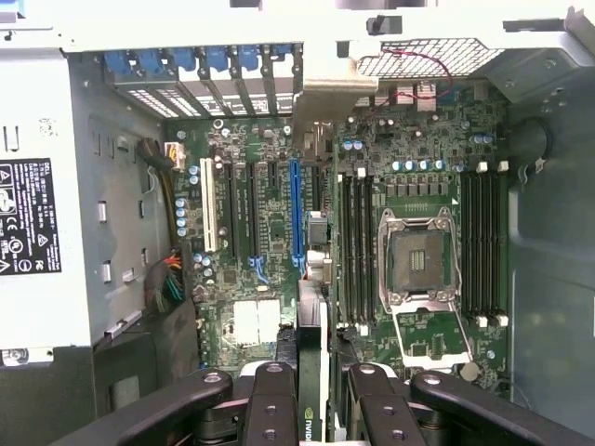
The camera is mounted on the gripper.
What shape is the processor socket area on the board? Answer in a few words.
Roughly square
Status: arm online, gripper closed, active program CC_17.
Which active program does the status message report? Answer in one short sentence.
The active program is CC_17.
Find the depth of point (19, 151). No need to be exact.
8 inches
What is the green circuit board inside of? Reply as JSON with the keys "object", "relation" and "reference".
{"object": "green circuit board", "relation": "in", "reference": "open computer case"}
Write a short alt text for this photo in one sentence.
A robot gripper holds a component over the motherboard inside an open computer case.
